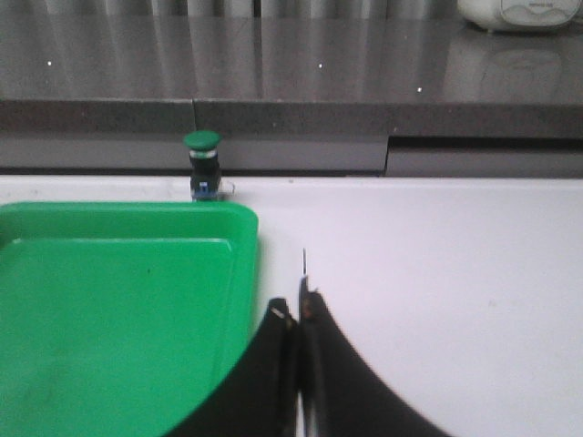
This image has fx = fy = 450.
Q1. Along the gripper's pointing direction, would the green tray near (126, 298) lie beyond a 10 centimetres advance? (yes/no)
A1. Yes

Q2. After a 50 centimetres push forward along its pointing axis, is the end effector still shy of the green button? (yes/no)
A2. No

Q3. How far to the left or right of where the gripper is pointing is the green tray? Round it.
A3. From here, 13 centimetres to the left.

Q4. Is the pointing axis of your fingers within 4 centimetres of the green button? (yes/no)
A4. No

